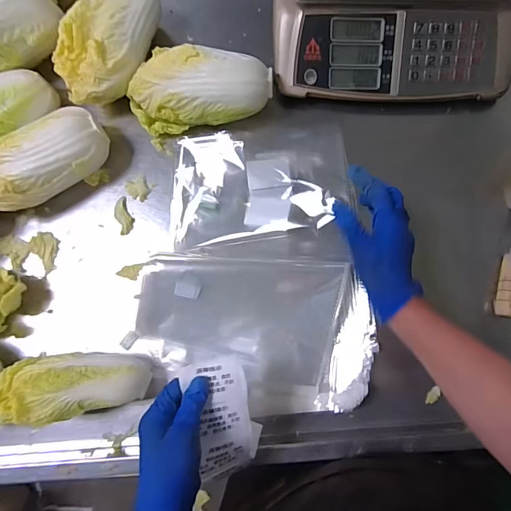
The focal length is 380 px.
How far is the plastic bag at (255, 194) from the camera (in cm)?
52.3
